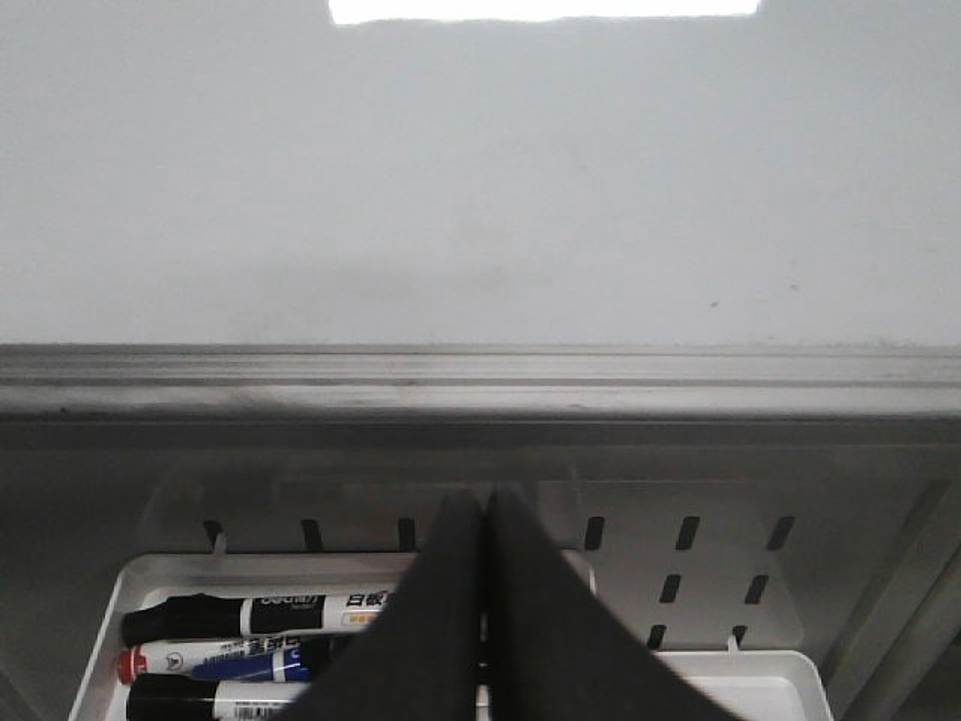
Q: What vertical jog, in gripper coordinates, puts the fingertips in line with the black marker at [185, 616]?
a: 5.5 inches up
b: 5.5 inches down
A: b
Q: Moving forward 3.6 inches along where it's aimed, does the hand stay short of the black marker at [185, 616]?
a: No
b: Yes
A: b
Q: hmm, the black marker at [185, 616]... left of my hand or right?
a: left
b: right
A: a
